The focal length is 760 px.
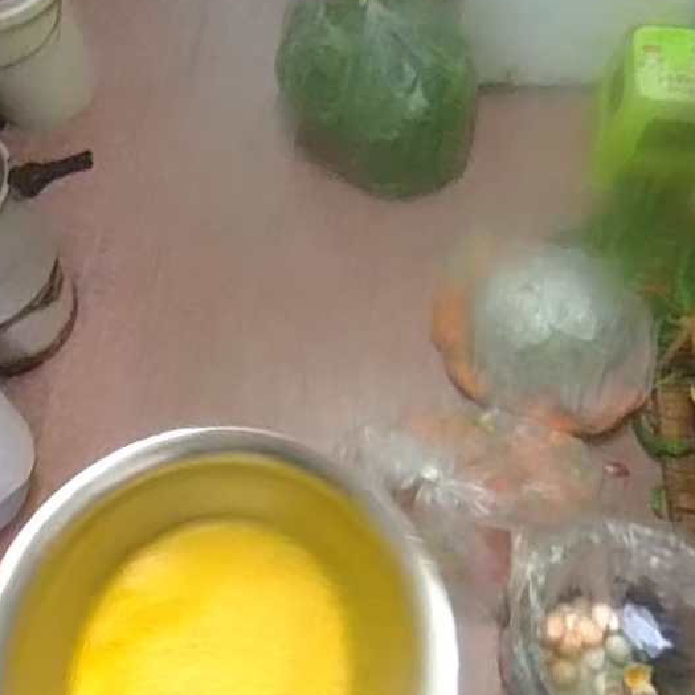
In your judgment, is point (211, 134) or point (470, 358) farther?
point (211, 134)

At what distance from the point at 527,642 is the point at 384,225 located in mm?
954

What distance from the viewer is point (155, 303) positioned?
1673 mm

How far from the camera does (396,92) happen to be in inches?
61.94

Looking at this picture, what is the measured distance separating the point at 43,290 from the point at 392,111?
791 millimetres

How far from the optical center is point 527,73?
1789 millimetres

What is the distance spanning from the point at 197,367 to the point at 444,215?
2.074 ft

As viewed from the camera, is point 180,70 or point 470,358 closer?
point 470,358

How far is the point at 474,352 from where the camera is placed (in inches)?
56.16

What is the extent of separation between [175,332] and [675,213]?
109.8cm

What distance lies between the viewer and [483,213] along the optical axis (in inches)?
66.29

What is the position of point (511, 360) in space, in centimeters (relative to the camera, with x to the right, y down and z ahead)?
(30.0, 2.4, 139.1)

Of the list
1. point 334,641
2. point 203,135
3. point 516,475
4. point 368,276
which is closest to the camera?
point 334,641

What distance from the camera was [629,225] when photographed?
65.31 inches

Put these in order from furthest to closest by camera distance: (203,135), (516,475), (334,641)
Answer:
(203,135) → (516,475) → (334,641)

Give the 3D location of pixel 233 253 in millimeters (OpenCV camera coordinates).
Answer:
(-254, -209, 1697)

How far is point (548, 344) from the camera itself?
1.347 meters

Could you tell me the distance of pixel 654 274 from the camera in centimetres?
163.3

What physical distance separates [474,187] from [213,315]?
26.43 inches

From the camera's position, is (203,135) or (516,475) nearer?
(516,475)

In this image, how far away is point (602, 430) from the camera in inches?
57.13

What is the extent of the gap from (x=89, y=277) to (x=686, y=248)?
130.4cm

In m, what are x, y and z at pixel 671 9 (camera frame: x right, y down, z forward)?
(0.715, -0.743, 1.689)
